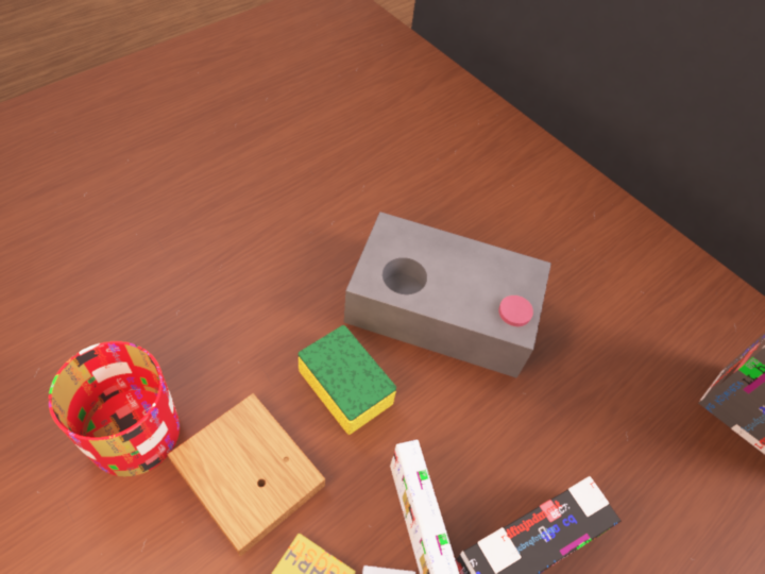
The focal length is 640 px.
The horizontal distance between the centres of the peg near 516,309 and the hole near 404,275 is 4 in.
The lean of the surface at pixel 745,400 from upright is 0 degrees.
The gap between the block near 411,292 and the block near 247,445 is 5 in.
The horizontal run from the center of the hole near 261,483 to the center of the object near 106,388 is 5 in.
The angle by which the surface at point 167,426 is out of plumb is 2 degrees.
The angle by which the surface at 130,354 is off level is 90 degrees.
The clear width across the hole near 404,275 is 2 in.
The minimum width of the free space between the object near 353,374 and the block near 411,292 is 1 in.
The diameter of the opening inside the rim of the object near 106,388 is 3 in.
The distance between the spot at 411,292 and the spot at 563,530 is 11 in.
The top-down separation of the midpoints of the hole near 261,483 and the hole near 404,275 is 9 in.
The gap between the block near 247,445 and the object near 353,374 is 2 in.
